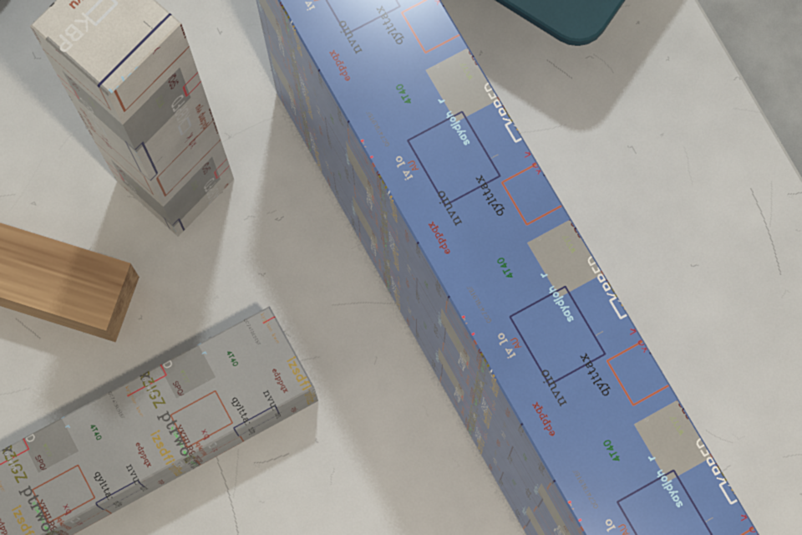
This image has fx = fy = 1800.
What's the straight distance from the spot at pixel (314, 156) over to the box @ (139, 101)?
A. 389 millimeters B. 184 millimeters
B

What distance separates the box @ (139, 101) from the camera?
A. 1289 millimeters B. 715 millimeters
B

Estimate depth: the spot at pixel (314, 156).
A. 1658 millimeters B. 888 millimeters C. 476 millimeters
B

